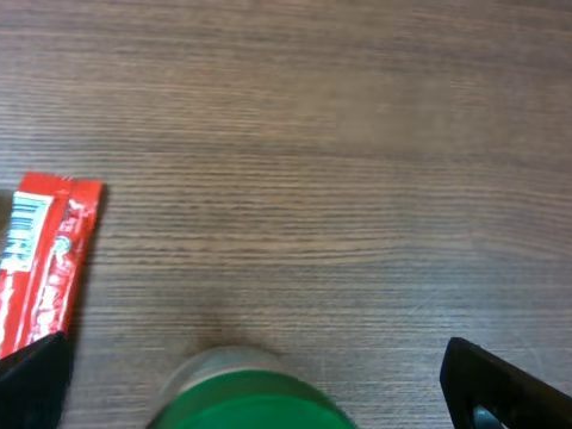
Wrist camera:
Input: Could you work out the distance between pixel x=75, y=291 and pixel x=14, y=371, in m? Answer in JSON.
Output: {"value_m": 0.088}
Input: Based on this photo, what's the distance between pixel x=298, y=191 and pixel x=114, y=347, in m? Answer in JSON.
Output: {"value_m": 0.105}
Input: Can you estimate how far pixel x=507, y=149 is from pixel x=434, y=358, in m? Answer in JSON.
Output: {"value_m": 0.116}
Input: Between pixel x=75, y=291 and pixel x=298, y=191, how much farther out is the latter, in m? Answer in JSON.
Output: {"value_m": 0.033}
